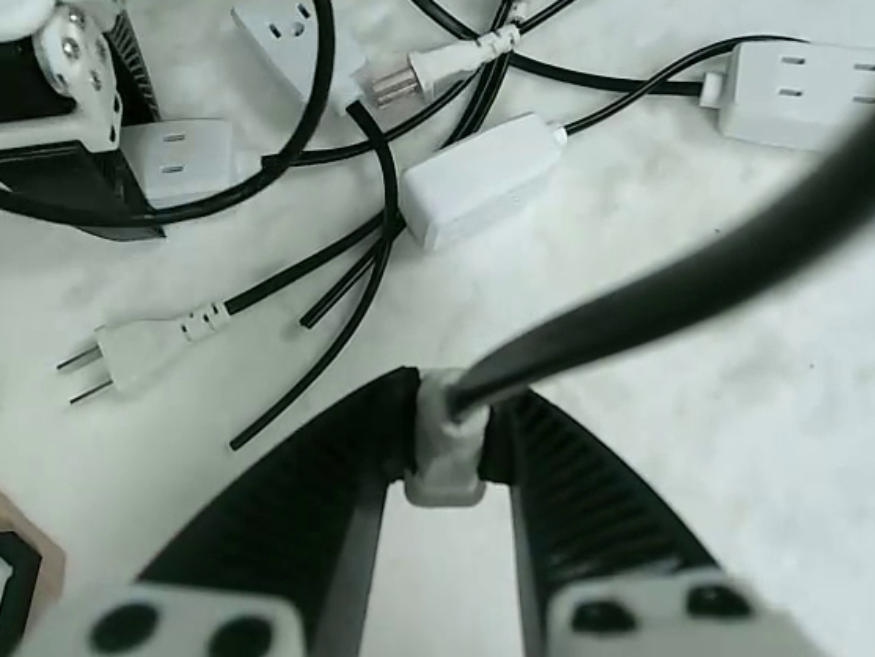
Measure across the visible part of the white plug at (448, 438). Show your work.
Actual size ≈ 1.2 cm
Opposite edges: (416, 437), (483, 441)
Size in pixels = √((483 - 416)² + (441 - 437)²) = 67 px
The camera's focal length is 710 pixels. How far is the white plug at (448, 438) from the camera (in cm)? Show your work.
Distance from the camera = focal length · actual size / size in pixels = 710 · 1.2 / 67 = 12.7 cm
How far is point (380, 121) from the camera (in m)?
0.25
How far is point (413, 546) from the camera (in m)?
0.21
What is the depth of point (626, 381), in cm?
21.7
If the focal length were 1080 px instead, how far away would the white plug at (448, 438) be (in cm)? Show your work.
Distance from the camera = focal length · actual size / size in pixels = 1080 · 1.2 / 67 = 19.3 cm
